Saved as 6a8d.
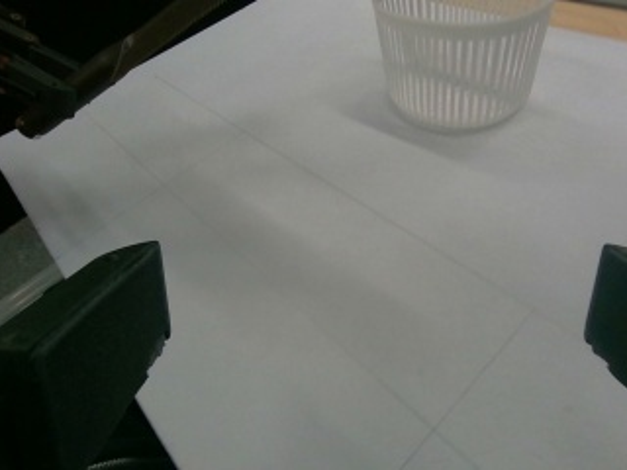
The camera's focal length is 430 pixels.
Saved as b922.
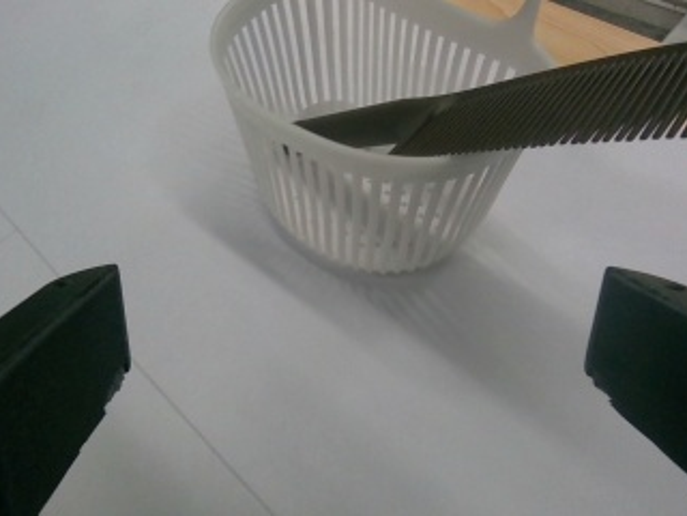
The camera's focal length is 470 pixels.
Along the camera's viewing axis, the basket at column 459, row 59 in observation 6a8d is 30.1 centimetres out.
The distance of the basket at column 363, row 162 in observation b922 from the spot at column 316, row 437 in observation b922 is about 11.9 centimetres.
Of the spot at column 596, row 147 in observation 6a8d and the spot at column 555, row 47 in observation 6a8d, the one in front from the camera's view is the spot at column 596, row 147 in observation 6a8d.
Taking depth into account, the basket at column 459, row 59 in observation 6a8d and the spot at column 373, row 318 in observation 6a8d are 19.4 centimetres apart.
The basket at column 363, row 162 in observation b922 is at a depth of 15.7 centimetres.
